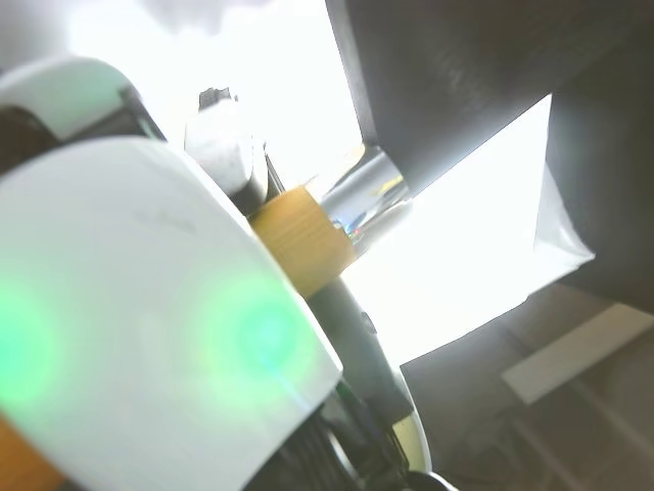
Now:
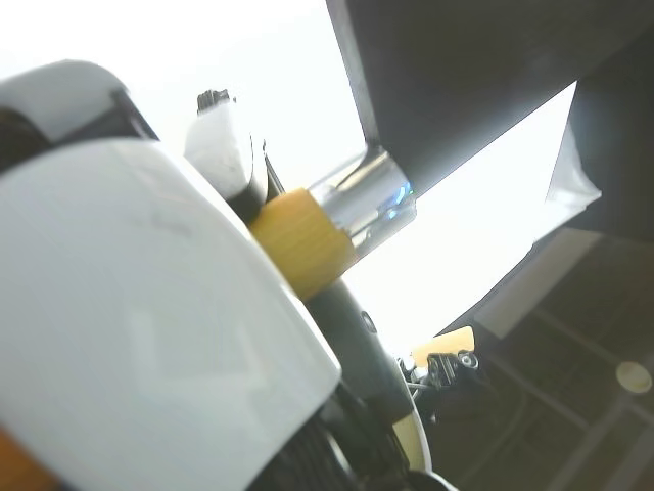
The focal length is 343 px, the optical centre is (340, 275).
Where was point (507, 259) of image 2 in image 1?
[493, 302]
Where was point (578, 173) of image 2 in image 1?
[567, 231]
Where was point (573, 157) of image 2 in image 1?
[559, 211]
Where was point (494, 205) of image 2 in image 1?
[470, 244]
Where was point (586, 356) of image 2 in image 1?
[624, 447]
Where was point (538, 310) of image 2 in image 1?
[573, 382]
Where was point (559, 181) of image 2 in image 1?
[545, 235]
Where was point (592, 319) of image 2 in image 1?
[638, 408]
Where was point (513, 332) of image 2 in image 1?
[541, 400]
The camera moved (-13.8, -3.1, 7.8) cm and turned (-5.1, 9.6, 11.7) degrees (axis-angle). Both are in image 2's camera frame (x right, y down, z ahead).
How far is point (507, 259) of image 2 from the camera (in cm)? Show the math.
In image 1: (493, 302)
Lens distortion: small
Without the rotation = (493, 302) rotated by (5.1, -9.6, -11.7) degrees = (428, 247)
Disparity in x = 428 - 507 = -79 px
Pixels from centre = 428 - 340 = 88 px
Depth = (focal length · move right - pixels from centre · move ahead) / disparity = (343 · (-13.8) - 88 · 7.8) / (-79) = (-4733.4 - 686.4) / (-79) = -5419.8 / (-79) = 68.6 cm
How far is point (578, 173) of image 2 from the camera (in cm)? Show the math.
In image 1: (567, 231)
Lens distortion: too large to triangulate
Estimated depth ≈ 59.8 cm
